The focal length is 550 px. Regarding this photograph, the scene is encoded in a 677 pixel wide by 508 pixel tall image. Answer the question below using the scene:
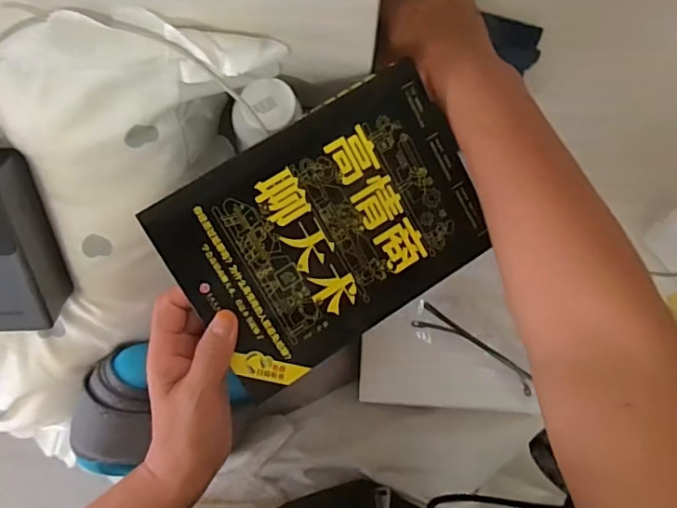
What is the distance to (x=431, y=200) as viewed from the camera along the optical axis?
0.39 meters

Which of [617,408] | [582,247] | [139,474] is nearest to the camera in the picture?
[617,408]

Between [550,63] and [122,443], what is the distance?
51.4 cm

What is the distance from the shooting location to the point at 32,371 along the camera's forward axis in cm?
43.5

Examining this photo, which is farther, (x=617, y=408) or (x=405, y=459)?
(x=405, y=459)

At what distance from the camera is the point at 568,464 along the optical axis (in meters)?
0.28

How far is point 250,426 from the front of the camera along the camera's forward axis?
1.734 ft

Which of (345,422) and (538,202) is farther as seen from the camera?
(345,422)

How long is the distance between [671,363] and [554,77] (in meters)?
0.36

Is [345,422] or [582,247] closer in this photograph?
[582,247]

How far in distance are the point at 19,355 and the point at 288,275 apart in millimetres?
246

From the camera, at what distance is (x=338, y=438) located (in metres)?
0.50

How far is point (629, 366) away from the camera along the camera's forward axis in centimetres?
26.7

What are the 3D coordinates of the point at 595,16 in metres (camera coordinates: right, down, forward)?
(0.235, -0.218, 0.515)

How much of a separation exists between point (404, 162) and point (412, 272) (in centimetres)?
7.6

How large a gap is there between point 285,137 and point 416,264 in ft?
0.41

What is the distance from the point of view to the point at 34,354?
0.43 m

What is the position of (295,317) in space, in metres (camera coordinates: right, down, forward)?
(-0.029, 0.042, 0.365)

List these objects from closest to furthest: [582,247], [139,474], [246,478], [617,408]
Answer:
[617,408]
[582,247]
[139,474]
[246,478]

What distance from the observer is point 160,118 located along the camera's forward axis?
0.36 metres

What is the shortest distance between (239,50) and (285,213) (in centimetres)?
10.3

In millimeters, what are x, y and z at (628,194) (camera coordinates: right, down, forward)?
(267, -55, 521)

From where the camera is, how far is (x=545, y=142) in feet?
1.14
